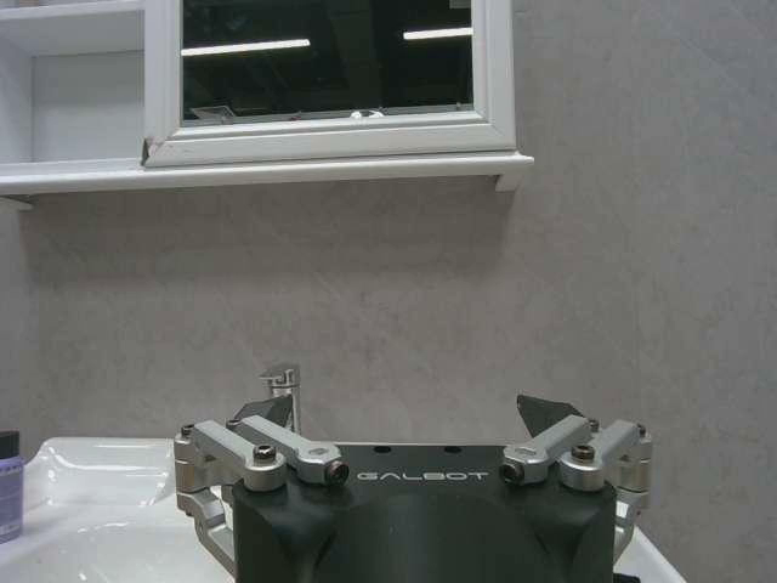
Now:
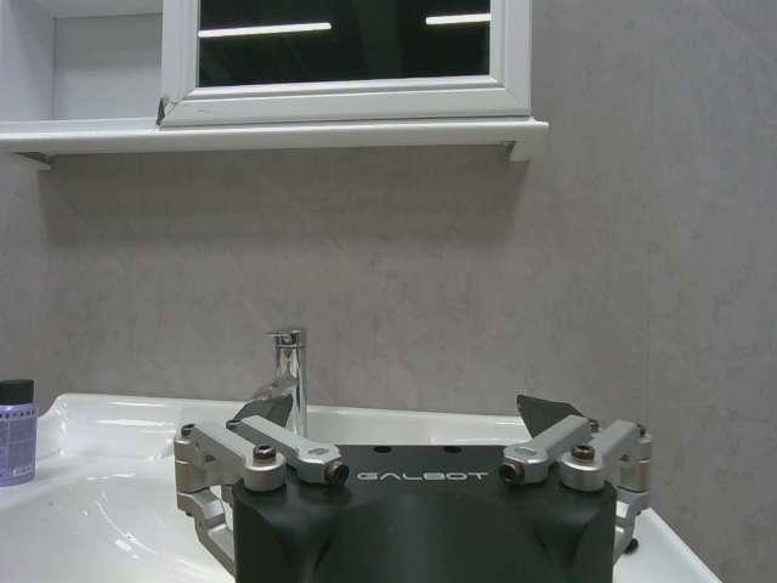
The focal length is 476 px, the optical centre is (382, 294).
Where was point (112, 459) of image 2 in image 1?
[103, 507]
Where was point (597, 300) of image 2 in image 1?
[587, 326]
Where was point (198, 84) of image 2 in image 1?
[182, 123]
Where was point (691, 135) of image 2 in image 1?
[671, 161]
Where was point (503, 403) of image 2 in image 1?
[497, 432]
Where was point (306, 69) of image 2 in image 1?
[291, 107]
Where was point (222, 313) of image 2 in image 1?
[213, 351]
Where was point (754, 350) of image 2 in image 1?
[741, 370]
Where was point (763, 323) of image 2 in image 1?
[748, 344]
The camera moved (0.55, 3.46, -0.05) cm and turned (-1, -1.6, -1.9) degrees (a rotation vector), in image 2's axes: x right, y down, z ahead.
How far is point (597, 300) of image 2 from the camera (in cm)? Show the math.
Same point in image 1: (587, 326)
Lens distortion: small
Corrected for the turn = (587, 326) rotated by (1, 1.6, 1.9) degrees = (602, 325)
Parallax in y = 325 - 300 = 25 px
Pixels from centre = 325 - 294 = 31 px
Depth = (focal length * move down - pixels from centre * move ahead) / parallax = (476 * 3.46 - 31 * (-0.05)) / 25 = (1646.96 - (-1.55)) / 25 = 1648.51 / 25 = 65.9 cm
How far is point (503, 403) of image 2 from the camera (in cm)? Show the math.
Same point in image 1: (497, 432)
Lens distortion: small
Corrected for the turn = (497, 432) rotated by (1, 1.6, 1.9) degrees = (506, 428)
Parallax in y = 428 - 403 = 25 px
Pixels from centre = 428 - 294 = 134 px
Depth = (focal length * move down - pixels from centre * move ahead) / parallax = (476 * 3.46 - 134 * (-0.05)) / 25 = (1646.96 - (-6.7)) / 25 = 1653.66 / 25 = 66.1 cm
